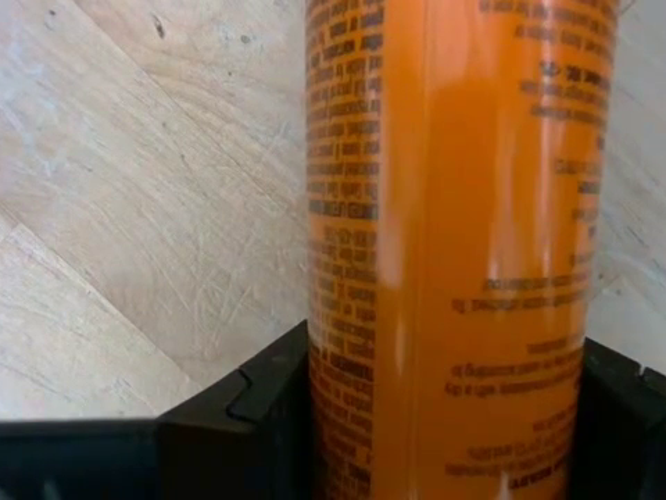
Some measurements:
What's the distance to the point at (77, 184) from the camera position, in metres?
0.098 metres

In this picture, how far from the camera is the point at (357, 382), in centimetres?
6.4 centimetres

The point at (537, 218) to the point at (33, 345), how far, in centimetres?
10.9 centimetres

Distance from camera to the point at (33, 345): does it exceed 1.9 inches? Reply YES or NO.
YES

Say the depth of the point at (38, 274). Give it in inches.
4.1 inches

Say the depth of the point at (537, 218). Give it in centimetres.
5.7 centimetres

